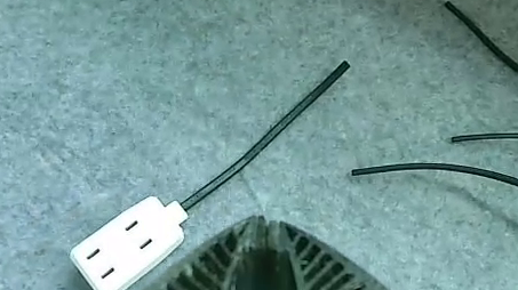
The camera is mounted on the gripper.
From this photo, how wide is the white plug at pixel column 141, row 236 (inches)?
The width of the white plug at pixel column 141, row 236 is 1.2 in.
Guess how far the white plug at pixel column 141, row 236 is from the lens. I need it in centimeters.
The distance from the camera to the white plug at pixel column 141, row 236 is 25.7 cm.
